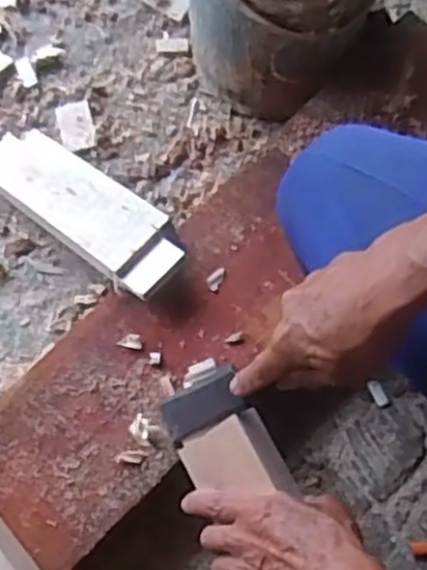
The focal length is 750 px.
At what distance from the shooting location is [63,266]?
30.66 inches

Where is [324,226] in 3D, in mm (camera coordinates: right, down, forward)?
(87, -43, 606)

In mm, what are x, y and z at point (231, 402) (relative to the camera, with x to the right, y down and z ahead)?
(14, 95, 595)

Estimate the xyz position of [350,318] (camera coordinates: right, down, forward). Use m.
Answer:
(0.083, 0.022, 0.461)

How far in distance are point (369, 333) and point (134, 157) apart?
0.429 m

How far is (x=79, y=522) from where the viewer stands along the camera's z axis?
0.618m

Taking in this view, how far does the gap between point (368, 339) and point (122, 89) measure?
493mm

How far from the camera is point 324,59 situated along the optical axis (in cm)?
75.1

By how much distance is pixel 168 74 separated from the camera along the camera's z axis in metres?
0.854

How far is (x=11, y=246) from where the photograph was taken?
78.0cm

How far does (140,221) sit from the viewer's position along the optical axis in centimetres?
68.4

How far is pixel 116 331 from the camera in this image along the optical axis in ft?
2.215

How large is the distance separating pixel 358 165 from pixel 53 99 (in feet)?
1.290

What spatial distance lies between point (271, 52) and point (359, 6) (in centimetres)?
8.4

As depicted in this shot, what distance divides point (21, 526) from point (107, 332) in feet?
0.606

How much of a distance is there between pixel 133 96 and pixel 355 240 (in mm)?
362

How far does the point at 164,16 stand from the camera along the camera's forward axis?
0.876 metres

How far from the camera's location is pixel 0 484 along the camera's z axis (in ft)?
2.058
